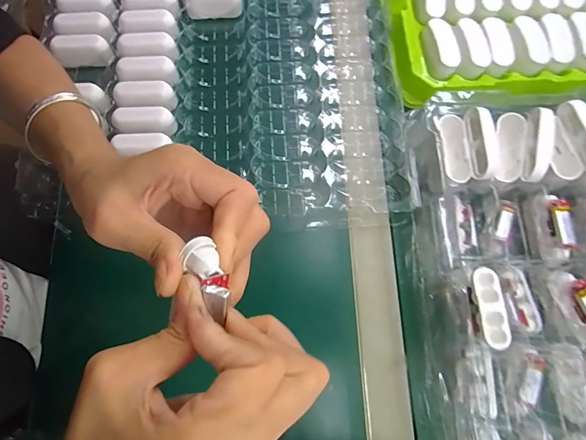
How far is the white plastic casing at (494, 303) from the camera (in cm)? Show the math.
Endpoints: (482, 266), (499, 351)
Actual size ≈ 7.0 cm
Size in the image = sqrt((499 - 482)^2 + (351 - 266)^2) = 87 px
Focal length ≈ 360 px
Depth = focal length * actual size / size in the image = 360 * 7.0 / 87 = 29.0 cm
